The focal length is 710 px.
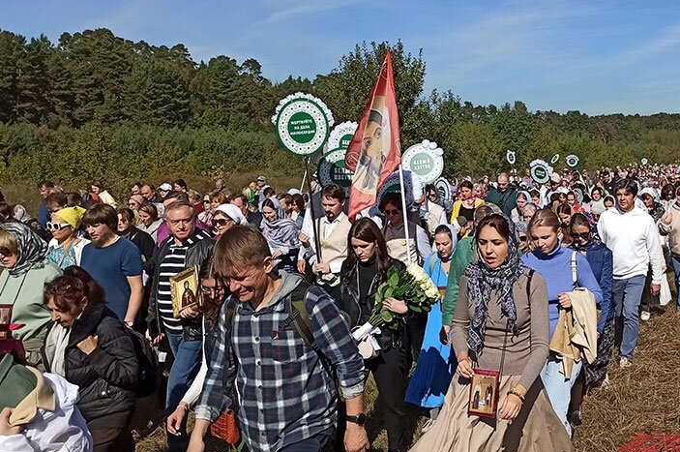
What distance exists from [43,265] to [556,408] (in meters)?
3.78

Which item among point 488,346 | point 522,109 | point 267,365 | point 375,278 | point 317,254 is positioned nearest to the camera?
point 267,365

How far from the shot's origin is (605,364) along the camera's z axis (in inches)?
264

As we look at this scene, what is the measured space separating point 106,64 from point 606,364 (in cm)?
7074

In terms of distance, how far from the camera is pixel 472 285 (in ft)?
14.1

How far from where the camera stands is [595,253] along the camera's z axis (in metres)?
6.50

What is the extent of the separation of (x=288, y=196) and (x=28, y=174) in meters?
23.4

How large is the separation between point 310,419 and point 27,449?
1222 millimetres

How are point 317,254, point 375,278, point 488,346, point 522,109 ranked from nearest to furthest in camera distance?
1. point 488,346
2. point 375,278
3. point 317,254
4. point 522,109

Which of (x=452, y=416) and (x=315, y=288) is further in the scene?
(x=452, y=416)

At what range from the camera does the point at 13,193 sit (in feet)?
93.3

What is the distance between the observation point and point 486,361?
4225 millimetres

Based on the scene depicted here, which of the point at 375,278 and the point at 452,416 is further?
the point at 375,278

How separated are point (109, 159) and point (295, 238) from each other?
93.6 feet

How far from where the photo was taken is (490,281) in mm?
4188

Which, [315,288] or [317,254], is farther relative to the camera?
[317,254]

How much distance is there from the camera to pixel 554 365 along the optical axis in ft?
16.8

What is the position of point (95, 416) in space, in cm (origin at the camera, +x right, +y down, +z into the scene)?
(-138, 107, 402)

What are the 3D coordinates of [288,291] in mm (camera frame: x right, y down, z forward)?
(-229, 294, 3168)

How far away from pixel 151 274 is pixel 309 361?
4.66 meters

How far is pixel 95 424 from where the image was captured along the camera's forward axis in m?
4.03

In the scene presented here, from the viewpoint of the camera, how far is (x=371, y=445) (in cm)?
595

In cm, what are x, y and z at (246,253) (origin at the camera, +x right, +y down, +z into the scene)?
(-40, 12, 304)
